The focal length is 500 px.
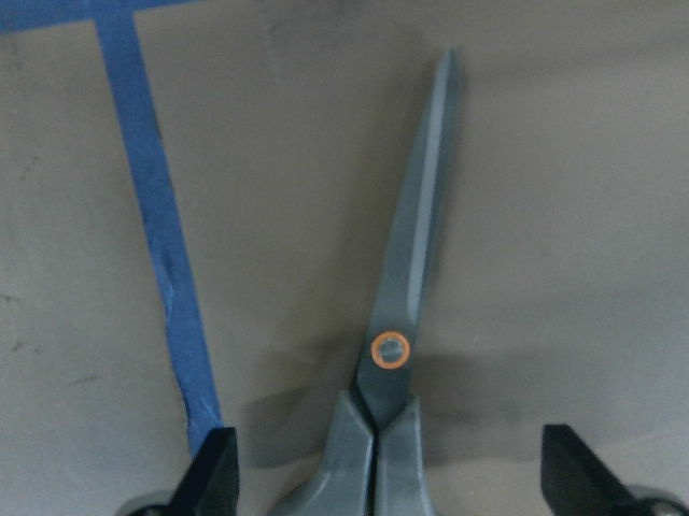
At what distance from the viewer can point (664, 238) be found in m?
0.147

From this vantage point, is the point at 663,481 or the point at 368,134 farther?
the point at 663,481

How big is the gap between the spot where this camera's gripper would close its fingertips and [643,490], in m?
0.085

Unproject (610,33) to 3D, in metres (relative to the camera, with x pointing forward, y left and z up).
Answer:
(0.136, -0.072, 0.061)

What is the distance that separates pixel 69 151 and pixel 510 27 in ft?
0.407

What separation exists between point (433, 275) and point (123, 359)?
9.4 cm

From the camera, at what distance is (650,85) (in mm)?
139

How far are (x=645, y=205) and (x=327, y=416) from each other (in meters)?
0.113

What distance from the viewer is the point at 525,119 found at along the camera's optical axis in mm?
139

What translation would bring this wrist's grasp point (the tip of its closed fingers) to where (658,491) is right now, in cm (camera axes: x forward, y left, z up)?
(0.0, -8.9, -1.8)

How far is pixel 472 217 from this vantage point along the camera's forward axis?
14.3cm

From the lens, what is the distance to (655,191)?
0.473ft

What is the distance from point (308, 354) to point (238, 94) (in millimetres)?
76

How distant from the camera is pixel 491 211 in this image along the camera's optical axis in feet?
0.469

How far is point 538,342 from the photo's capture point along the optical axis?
15.0 centimetres

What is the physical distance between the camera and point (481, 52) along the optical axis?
0.135m

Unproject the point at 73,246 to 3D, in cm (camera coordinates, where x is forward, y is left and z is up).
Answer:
(13.9, 7.7, 0.3)

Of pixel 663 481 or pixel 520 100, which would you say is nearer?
pixel 520 100

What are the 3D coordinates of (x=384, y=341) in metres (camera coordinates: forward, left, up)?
(0.141, -0.010, -0.024)

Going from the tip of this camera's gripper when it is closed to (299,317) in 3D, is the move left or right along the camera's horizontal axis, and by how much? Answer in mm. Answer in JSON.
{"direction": "left", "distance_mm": 26}

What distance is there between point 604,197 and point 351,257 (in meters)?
0.075

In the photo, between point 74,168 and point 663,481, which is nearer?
point 74,168

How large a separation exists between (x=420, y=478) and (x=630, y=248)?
0.092 meters

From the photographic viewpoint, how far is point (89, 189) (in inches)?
5.37
